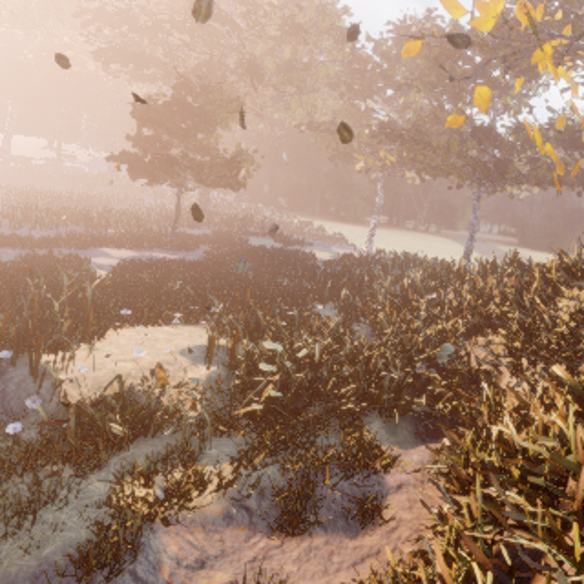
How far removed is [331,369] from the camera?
14.2 meters

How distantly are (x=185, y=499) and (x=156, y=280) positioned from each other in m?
13.5

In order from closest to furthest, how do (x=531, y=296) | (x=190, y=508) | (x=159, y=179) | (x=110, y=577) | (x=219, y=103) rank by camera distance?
(x=110, y=577) → (x=190, y=508) → (x=531, y=296) → (x=219, y=103) → (x=159, y=179)

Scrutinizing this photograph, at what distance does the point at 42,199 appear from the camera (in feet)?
160

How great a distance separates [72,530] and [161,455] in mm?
2466

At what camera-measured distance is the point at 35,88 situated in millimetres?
82001

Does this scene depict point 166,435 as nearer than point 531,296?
Yes

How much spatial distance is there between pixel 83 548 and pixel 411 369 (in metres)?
8.27

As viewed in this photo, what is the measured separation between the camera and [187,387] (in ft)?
45.7

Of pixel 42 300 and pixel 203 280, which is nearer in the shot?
pixel 42 300

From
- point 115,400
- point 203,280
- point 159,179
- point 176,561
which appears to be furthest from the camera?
point 159,179

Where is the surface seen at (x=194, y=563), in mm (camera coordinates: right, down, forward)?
(-1271, 3826, 9539)

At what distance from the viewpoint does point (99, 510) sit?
398 inches

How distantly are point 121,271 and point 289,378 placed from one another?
11923 mm

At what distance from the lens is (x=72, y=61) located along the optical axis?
215ft

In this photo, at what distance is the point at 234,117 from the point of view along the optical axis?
31.4m

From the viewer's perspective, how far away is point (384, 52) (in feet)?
149

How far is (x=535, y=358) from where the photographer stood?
1300 centimetres

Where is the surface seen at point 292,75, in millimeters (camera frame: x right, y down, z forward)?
(179, -15486, 40499)

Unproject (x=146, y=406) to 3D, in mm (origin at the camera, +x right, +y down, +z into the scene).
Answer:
(-2759, 2173, 13040)

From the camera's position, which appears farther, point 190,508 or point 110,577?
point 190,508

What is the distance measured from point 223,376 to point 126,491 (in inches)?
157

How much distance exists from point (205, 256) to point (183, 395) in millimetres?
16855
